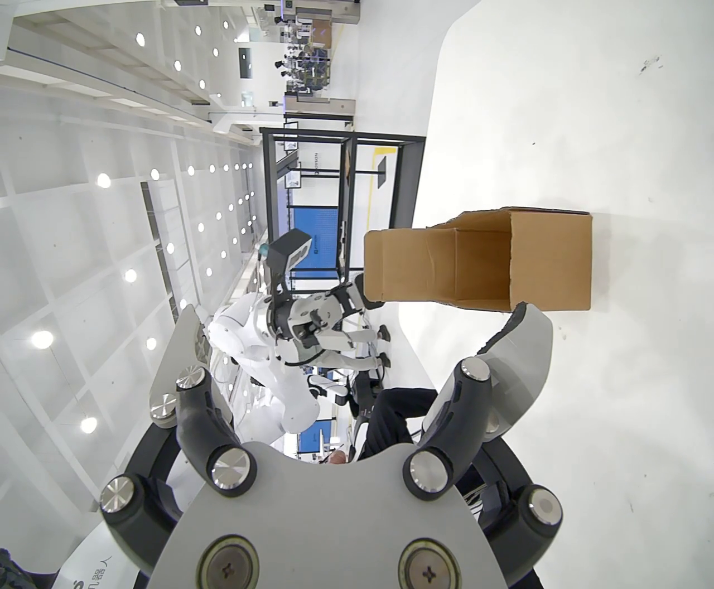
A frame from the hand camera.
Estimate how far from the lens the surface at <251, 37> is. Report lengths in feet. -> 14.3
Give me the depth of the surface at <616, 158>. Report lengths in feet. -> 0.6
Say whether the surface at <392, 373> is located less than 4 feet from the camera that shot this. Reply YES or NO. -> NO
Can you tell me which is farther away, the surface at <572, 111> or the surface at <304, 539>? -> surface at <572, 111>
